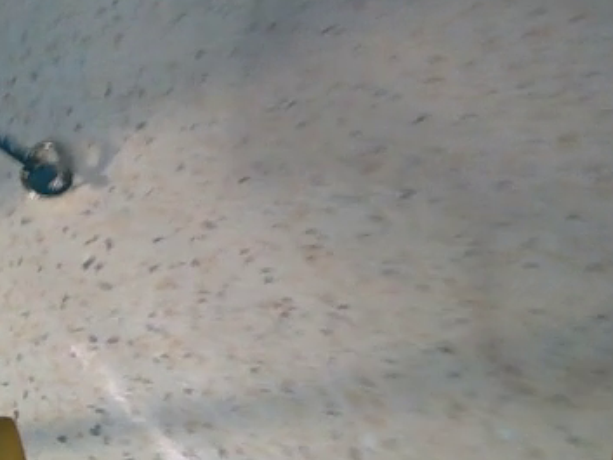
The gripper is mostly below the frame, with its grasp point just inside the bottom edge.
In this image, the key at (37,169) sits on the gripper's left.
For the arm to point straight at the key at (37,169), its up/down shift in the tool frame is 3.1cm down.
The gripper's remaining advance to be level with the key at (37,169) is 16.7cm.
